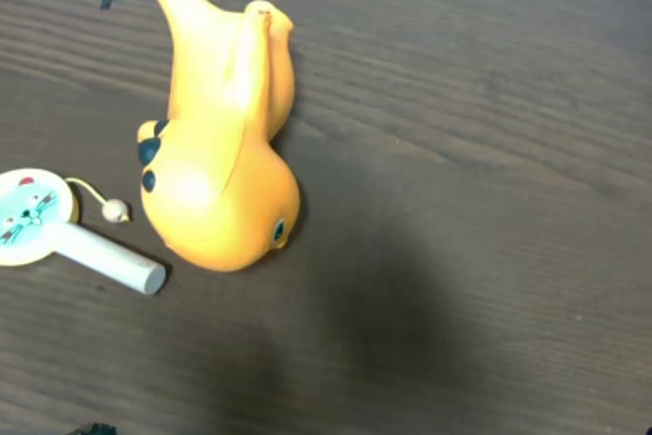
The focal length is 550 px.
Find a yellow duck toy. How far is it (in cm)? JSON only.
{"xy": [221, 199], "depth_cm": 21.5}
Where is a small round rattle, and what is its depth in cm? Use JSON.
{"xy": [20, 226], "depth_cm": 25.1}
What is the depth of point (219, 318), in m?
0.253
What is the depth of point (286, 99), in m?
0.281
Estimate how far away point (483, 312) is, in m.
0.274
